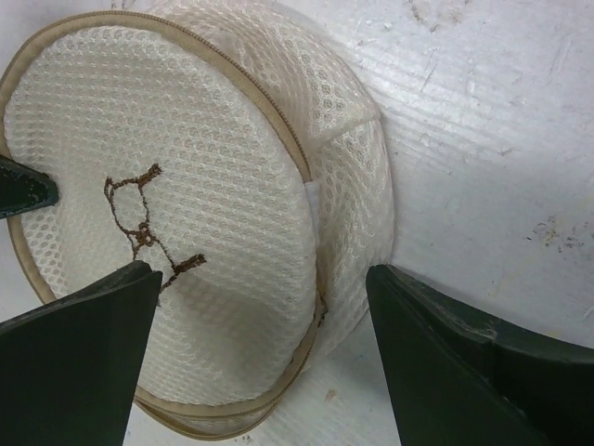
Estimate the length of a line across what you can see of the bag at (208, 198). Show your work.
Physical size ≈ 15.9 cm
Opposite edges: (50, 26), (340, 341)
Size in the image = √((340 − 50)² + (341 − 26)²) = 428 px
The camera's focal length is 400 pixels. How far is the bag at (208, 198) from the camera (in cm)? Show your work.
Depth = focal length × physical size / size in the image = 400 × 15.9 / 428 = 14.9 cm
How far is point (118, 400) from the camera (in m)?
0.114
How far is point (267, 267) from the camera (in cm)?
14.3
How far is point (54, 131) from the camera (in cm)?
16.9
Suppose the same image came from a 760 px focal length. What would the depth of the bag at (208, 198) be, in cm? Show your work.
Depth = focal length × physical size / size in the image = 760 × 15.9 / 428 = 28.2 cm
